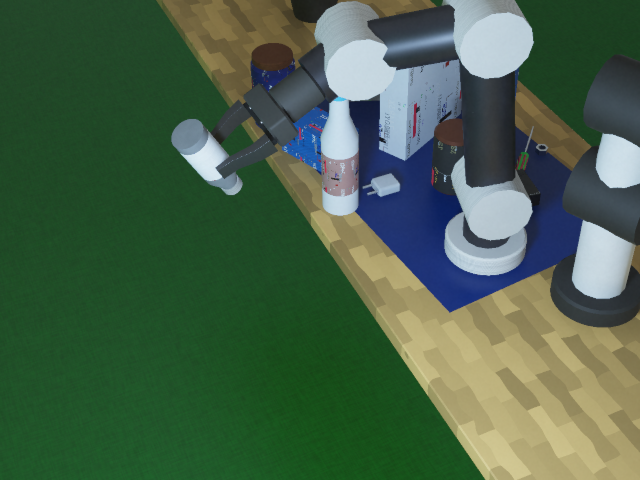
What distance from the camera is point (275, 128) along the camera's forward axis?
1.373m

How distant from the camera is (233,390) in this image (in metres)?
2.212

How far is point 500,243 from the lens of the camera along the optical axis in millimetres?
1557

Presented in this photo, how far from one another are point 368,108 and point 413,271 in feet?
1.455

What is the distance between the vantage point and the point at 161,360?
2281 millimetres

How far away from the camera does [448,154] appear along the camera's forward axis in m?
1.650

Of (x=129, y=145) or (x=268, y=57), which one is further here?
(x=129, y=145)

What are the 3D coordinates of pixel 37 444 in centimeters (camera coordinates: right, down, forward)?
(-58.5, 42.4, 211.8)

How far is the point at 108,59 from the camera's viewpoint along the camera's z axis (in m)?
3.225

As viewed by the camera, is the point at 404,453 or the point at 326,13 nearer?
the point at 326,13

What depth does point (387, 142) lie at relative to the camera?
5.855ft

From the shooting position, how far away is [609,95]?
1.284 m

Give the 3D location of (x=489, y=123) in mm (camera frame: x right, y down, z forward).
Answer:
(232, -160, 1399)

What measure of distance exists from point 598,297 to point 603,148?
0.800ft

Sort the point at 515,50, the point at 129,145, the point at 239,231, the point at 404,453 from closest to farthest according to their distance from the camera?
the point at 515,50
the point at 404,453
the point at 239,231
the point at 129,145

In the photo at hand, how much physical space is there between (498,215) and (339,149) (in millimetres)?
270

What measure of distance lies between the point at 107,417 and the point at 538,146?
1062 millimetres

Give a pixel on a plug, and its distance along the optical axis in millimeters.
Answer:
(384, 185), 1704 millimeters
